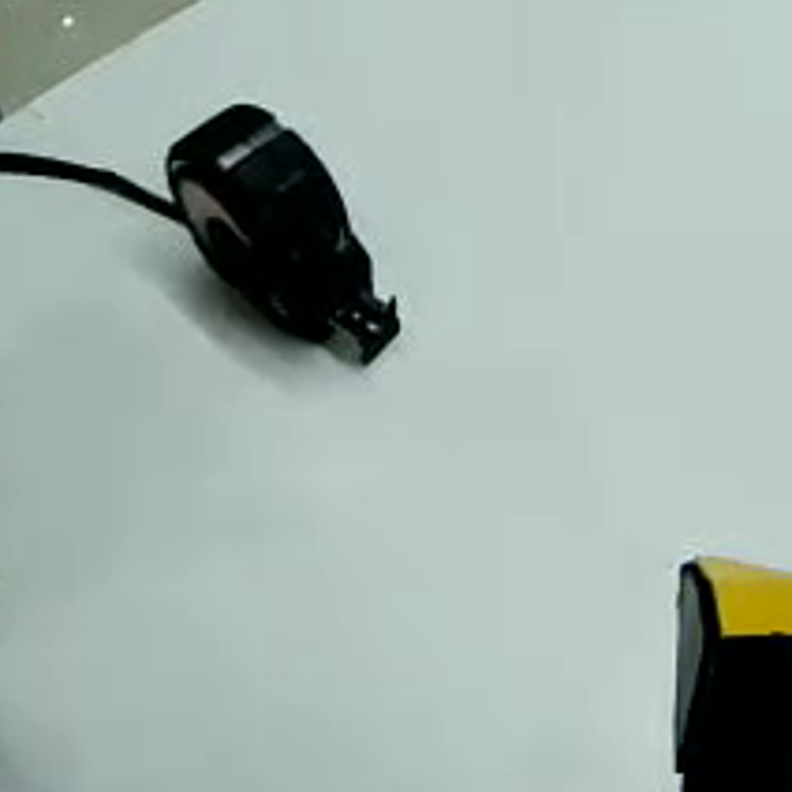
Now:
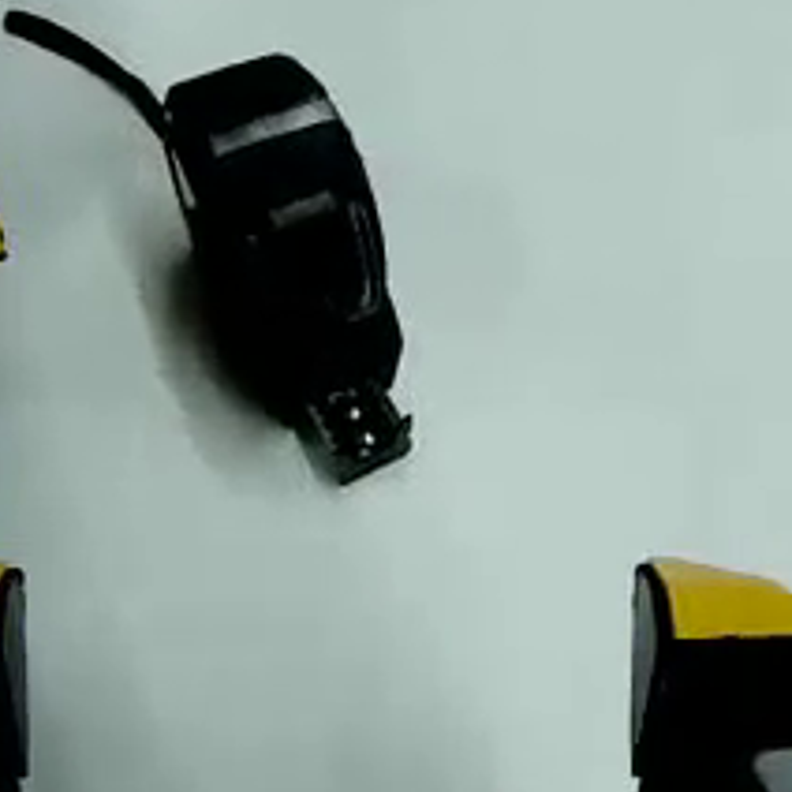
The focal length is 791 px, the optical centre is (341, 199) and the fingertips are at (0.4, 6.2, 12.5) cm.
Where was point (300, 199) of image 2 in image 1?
[288, 177]
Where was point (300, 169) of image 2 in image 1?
[280, 162]
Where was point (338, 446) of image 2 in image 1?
[356, 336]
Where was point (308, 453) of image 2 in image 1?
[335, 354]
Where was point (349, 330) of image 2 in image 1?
[337, 259]
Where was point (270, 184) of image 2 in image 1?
[268, 175]
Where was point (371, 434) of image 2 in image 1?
[372, 323]
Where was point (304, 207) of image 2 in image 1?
[292, 180]
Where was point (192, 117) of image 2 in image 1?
[195, 156]
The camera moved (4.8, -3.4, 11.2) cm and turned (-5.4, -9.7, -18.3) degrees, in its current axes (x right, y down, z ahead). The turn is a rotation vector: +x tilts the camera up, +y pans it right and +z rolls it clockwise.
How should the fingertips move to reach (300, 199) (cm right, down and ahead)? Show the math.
In image 1: (288, 177)
Lens distortion: small
With the camera's turn undone = (288, 177) rotated by (5.4, 9.7, 18.3) degrees = (442, 108)
Shift in x = 442 - 300 = 142 px
Pixels from centre = 442 - 341 = 101 px
Depth = (focal length * move right - pixels from centre * move ahead) / shift = (791 * 4.8 - 101 * 11.2) / 142 = (3796.8 - 1131.2) / 142 = 2665.6 / 142 = 18.8 cm
Right of the camera = (x - centre x) * depth / focal length = (300 - 341) * 18.8 / 791 = -1.0 cm
Down from the camera = (y - centre y) * depth / focal length = (199 - 199) * 18.8 / 791 = 0.0 cm
Offset = (right, down, depth) - fingertips = (-1.0, 0.0, 18.8) - (0.4, 6.2, 12.5) = (-1.4, -6.2, 6.3) cm
Between the fingers? no
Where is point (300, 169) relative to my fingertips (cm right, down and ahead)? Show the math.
In image 1: (280, 162)
Lens distortion: small
With the camera's turn undone = (280, 162) rotated by (5.4, 9.7, 18.3) degrees = (439, 91)
Shift in x = 439 - 300 = 139 px
Pixels from centre = 439 - 341 = 98 px
Depth = (focal length * move right - pixels from centre * move ahead) / shift = (791 * 4.8 - 98 * 11.2) / 139 = (3796.8 - 1097.6) / 139 = 2699.2 / 139 = 19.4 cm
Right of the camera = (x - centre x) * depth / focal length = (300 - 341) * 19.4 / 791 = -1.0 cm
Down from the camera = (y - centre y) * depth / focal length = (169 - 199) * 19.4 / 791 = -0.7 cm
Offset = (right, down, depth) - fingertips = (-1.0, -0.7, 19.4) - (0.4, 6.2, 12.5) = (-1.4, -6.9, 6.9) cm
Between the fingers? no
